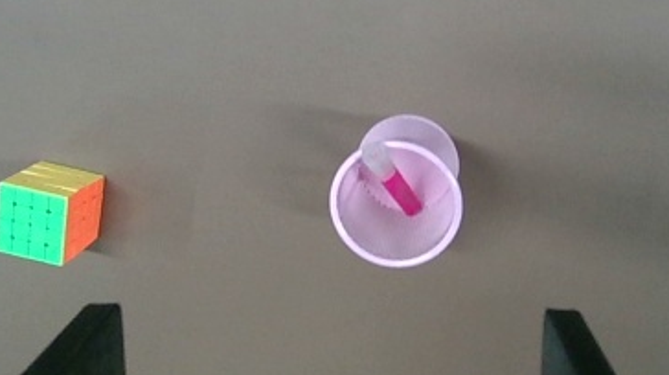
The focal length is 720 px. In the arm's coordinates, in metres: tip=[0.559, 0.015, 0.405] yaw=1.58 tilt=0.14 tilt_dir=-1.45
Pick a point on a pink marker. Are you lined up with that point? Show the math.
Pink marker: at (375, 157)
Where the gripper would land: (439, 107)
Error right in the picture ≈ -0.036 m
Error up in the picture ≈ -0.020 m
Picture right, in the arm's axes = (cos(yaw), sin(yaw)) = (cos(1.58), sin(1.58)) = (-0.009, 1.000)
Picture up, in the arm's axes = (-sin(yaw), cos(yaw)) = (-1.000, -0.009)
Move = error right × picture right + error up × picture up = -0.036 × (-0.009, 1.000) + (-0.020) × (-1.000, -0.009) = (0.020, -0.036) m
Target = tip + move = (0.559, 0.015) + (0.020, -0.036) = (0.579, -0.021) m
Length of the move = √(0.020² + (-0.036)²) = 0.041 m
Lined up (within 0.02 m)? 0.041 ≥ 0.02, so no
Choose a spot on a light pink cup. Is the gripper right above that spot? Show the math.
Light pink cup: at (392, 239)
Where the gripper would land: (439, 107)
Error right in the picture ≈ -0.032 m
Error up in the picture ≈ -0.091 m
Picture right, in the arm's axes = (cos(yaw), sin(yaw)) = (cos(1.58), sin(1.58)) = (-0.009, 1.000)
Picture up, in the arm's axes = (-sin(yaw), cos(yaw)) = (-1.000, -0.009)
Move = error right × picture right + error up × picture up = -0.032 × (-0.009, 1.000) + (-0.091) × (-1.000, -0.009) = (0.091, -0.031) m
Target = tip + move = (0.559, 0.015) + (0.091, -0.031) = (0.650, -0.016) m
Length of the move = √(0.091² + (-0.031)²) = 0.096 m
Lined up (within 0.02 m)? 0.096 ≥ 0.02, so no
